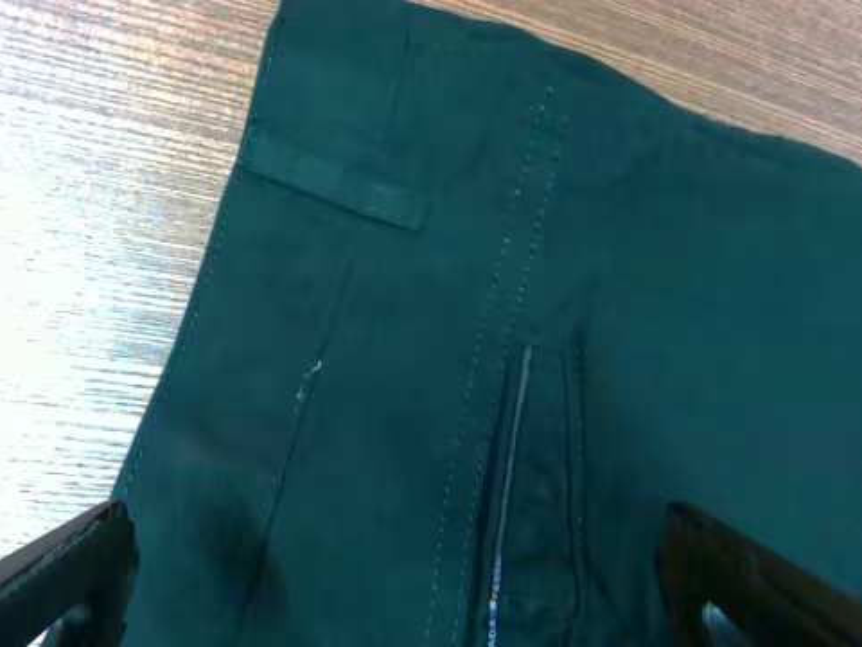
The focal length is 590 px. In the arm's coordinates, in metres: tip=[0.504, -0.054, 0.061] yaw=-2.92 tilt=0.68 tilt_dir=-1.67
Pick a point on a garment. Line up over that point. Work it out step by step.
Garment: pixel (573, 308)
Spot straight below the gripper: (333, 490)
Offset right in the image ≈ 0.078 m
Offset up in the image ≈ 0.057 m
Image right, in the arm's axes = (cos(yaw), sin(yaw)) = (cos(-2.92), sin(-2.92)) = (-0.976, -0.220)
Image up, in the arm's axes = (-sin(yaw), cos(yaw)) = (0.220, -0.976)
Move = offset right × image right + offset up × image up = 0.078 × (-0.976, -0.220) + 0.057 × (0.220, -0.976) = (-0.064, -0.073) m
New position = tip + move = (0.504, -0.054) + (-0.064, -0.073) = (0.440, -0.127) m
Distance to move = √((-0.064)² + (-0.073)²) = 0.097 m
Lined up before the move (within 0.02 m)? 0.097 ≥ 0.02, so no
